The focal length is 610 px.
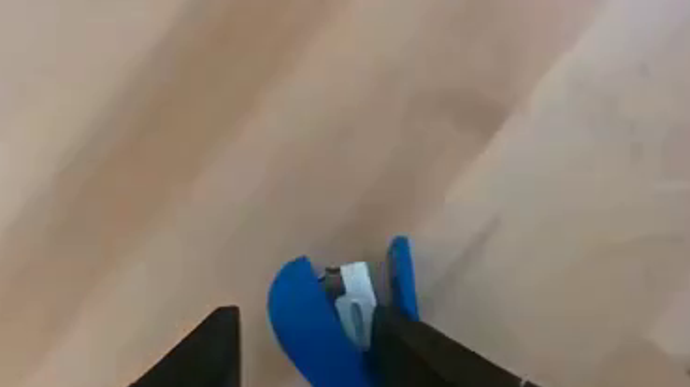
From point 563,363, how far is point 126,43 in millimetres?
115

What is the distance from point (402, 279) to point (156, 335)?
52 millimetres

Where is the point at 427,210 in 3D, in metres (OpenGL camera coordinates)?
(0.016, -0.004, -0.128)

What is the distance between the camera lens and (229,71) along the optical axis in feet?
0.442

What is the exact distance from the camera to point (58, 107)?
0.435 ft

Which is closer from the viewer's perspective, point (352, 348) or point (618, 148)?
point (352, 348)

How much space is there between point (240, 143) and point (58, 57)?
48 mm

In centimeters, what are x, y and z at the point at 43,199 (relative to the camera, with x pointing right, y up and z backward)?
(-6.7, -0.1, -12.8)

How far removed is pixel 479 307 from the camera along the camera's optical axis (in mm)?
124

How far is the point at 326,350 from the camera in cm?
10.8

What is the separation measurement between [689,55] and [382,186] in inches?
2.65

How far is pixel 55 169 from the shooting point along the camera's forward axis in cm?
13.0

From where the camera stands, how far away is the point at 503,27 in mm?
137

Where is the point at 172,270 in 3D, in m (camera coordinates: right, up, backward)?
(-0.037, -0.016, -0.125)

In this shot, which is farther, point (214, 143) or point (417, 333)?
point (214, 143)

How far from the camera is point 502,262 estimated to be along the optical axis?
0.413ft

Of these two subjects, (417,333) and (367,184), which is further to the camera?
(367,184)

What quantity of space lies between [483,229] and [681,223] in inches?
1.48

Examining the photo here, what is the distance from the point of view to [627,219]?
128 millimetres

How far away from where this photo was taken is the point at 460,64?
0.443 feet

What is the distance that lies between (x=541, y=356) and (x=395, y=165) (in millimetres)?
47
